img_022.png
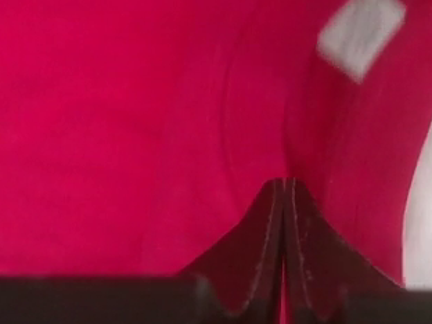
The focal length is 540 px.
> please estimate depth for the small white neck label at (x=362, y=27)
17.2 centimeters
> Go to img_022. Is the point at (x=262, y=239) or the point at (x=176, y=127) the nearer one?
The point at (x=262, y=239)
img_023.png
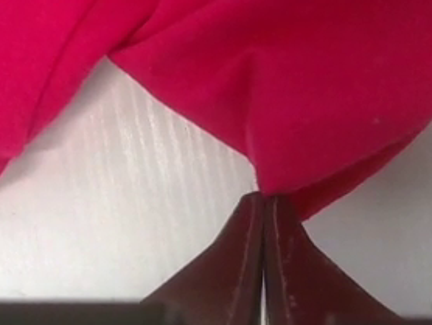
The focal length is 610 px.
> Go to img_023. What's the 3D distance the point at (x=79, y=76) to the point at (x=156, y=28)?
2.9 centimeters
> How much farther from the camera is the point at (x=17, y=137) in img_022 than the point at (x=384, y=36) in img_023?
7.8 centimeters
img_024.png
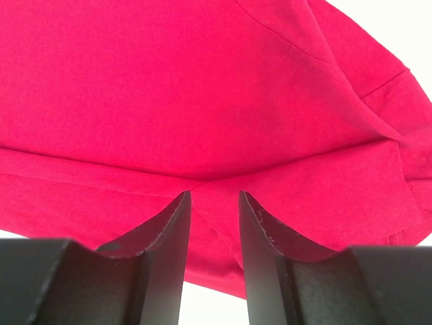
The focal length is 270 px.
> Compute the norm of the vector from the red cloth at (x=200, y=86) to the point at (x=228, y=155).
7.4 centimeters
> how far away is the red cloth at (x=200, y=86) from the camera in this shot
27.1 centimeters
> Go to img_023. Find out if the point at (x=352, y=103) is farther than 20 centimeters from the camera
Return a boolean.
False
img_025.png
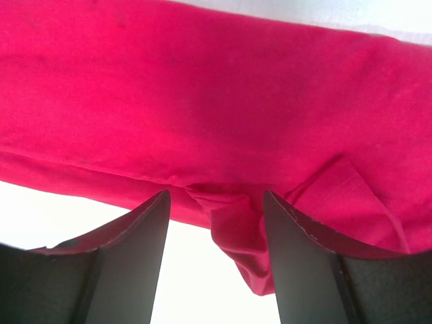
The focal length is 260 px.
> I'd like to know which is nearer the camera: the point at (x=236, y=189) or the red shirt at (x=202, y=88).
The red shirt at (x=202, y=88)
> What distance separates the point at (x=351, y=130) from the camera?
16.5 centimeters
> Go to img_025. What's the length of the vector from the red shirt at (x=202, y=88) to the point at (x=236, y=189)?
8.0 centimeters
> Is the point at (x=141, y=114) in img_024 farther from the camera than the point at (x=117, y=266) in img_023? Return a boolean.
True
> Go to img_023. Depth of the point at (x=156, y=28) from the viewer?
17.1 centimeters
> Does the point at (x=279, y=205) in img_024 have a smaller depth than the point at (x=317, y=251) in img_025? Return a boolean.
False
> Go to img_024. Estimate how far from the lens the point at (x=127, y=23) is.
27.6 centimeters
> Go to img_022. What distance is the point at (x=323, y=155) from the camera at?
18.9 centimeters
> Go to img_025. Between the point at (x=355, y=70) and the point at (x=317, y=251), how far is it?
12.4 centimeters
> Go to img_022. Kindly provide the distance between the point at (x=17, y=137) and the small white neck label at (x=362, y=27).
14.2 centimeters
